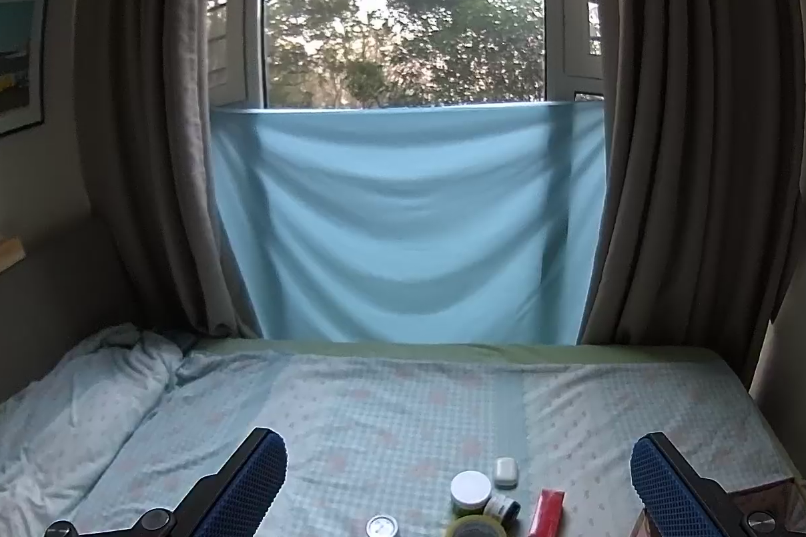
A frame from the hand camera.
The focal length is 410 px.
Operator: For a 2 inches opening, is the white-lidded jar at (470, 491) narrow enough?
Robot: No
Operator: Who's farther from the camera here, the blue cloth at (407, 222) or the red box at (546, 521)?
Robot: blue cloth
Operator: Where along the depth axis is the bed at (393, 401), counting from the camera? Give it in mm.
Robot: 904
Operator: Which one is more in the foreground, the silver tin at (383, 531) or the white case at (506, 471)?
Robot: silver tin
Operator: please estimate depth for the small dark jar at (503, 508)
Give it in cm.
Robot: 60.9
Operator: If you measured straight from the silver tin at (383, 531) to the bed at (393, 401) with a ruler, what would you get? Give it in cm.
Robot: 35.7
